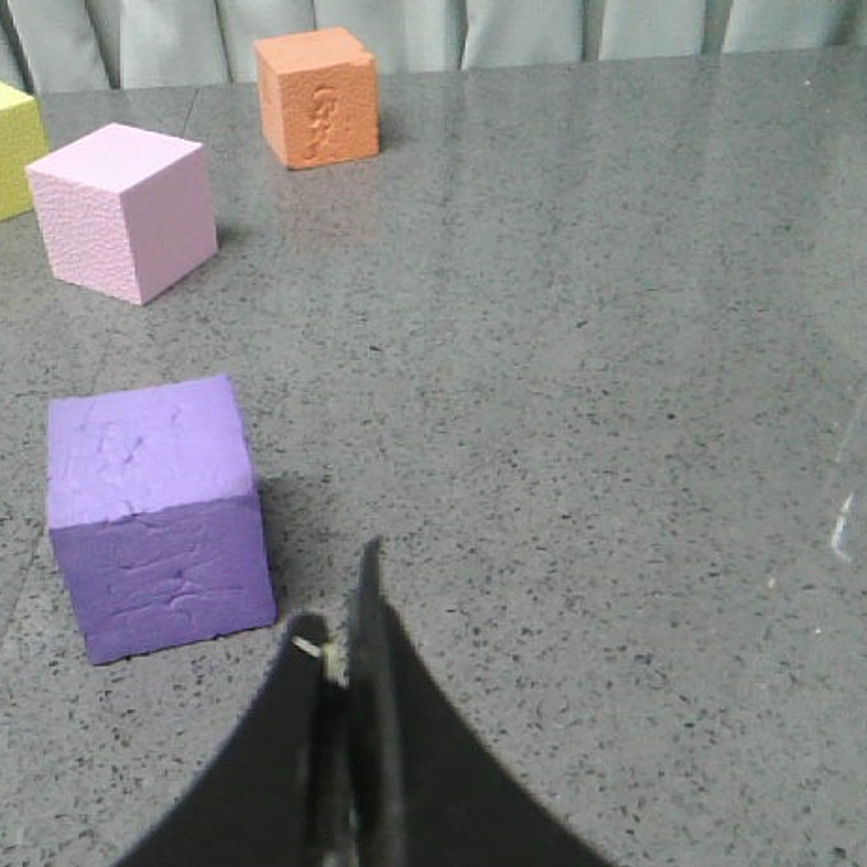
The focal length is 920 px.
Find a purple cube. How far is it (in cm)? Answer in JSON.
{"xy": [152, 498], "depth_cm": 25.9}
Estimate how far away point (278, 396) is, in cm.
39.0
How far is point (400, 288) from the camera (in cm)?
45.4
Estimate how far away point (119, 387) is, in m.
0.403
